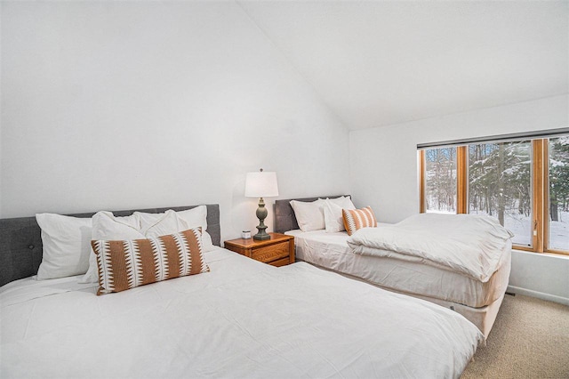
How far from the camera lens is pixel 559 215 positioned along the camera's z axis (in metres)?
2.86

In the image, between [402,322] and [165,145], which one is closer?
[402,322]

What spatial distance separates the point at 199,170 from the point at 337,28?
2039 millimetres

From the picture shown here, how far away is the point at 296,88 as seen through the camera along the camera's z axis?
12.2 ft

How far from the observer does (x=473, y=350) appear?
118 cm

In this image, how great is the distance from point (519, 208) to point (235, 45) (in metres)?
3.59

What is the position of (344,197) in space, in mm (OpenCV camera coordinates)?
(864, 109, 4055)

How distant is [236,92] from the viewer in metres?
3.08

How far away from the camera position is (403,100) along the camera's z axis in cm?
347

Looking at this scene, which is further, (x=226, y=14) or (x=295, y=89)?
(x=295, y=89)

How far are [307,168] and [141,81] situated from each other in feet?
7.23

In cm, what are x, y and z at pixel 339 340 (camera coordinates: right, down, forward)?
(19, 53, 99)

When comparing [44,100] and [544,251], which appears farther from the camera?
[544,251]

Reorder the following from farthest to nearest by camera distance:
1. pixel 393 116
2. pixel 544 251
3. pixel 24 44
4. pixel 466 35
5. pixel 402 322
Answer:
1. pixel 393 116
2. pixel 544 251
3. pixel 466 35
4. pixel 24 44
5. pixel 402 322

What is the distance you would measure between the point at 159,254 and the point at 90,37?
1756 mm

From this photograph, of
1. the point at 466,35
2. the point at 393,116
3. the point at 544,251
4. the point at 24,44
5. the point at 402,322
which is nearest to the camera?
the point at 402,322

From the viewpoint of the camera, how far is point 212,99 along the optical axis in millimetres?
2867

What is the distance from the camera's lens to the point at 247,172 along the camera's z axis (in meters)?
3.18

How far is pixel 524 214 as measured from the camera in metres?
3.06

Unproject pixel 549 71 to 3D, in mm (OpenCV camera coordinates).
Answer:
(2375, -1054, 2520)

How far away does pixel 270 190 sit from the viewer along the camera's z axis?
2945 mm

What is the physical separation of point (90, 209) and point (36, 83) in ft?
3.05

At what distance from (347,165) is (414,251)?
8.10 ft
